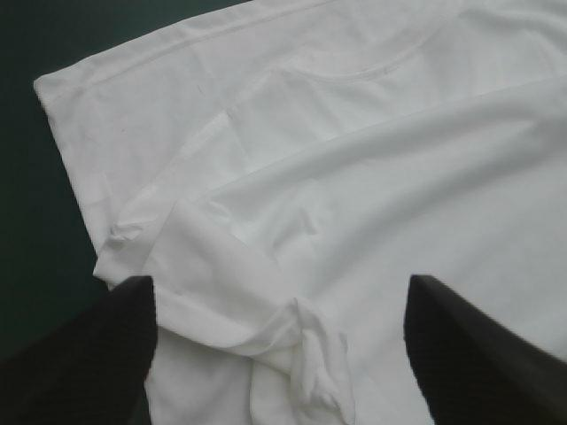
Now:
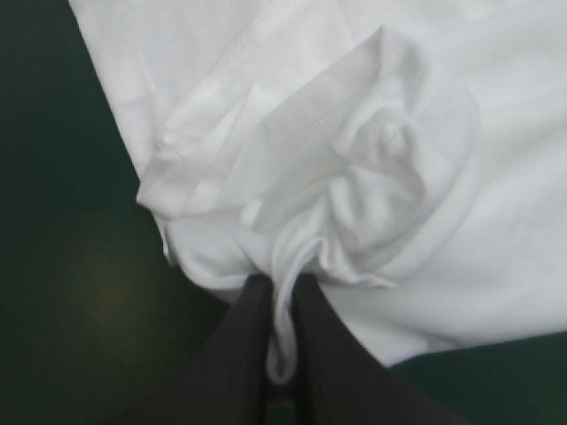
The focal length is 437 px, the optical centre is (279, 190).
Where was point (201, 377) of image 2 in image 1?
on the gripper
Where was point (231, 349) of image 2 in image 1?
on the gripper
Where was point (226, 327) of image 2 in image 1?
on the gripper
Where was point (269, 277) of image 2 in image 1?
moved
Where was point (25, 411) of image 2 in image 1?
out of view
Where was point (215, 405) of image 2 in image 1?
on the gripper
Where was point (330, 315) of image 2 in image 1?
on the gripper
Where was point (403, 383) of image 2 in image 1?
on the gripper
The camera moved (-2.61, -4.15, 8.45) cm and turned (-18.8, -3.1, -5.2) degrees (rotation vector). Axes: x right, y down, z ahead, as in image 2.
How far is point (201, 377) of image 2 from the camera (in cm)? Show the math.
Match in image 1: it moves with the camera, so can't triangulate
Depth by eye ≈ 7.1 cm
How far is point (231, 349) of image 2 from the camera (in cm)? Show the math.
Match in image 1: it moves with the camera, so can't triangulate
Depth by eye ≈ 8.0 cm
